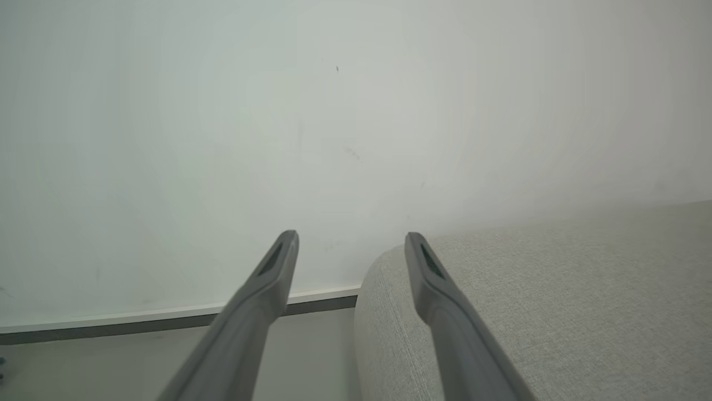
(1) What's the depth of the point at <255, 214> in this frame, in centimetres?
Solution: about 62.0cm
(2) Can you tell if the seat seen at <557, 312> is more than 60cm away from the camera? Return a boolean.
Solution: false
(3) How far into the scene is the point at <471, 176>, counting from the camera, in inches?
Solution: about 25.6in
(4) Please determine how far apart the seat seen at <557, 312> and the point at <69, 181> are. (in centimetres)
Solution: about 85.6cm
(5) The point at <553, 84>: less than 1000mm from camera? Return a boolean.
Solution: true
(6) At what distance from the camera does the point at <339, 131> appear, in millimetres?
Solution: about 566mm
